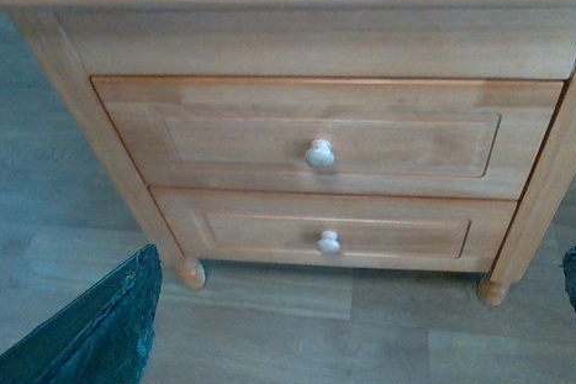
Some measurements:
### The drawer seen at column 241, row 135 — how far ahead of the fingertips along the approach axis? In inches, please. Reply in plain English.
Estimated 12.5 in.

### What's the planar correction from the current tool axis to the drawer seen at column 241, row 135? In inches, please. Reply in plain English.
It's 3.0 in left and 5.7 in down.

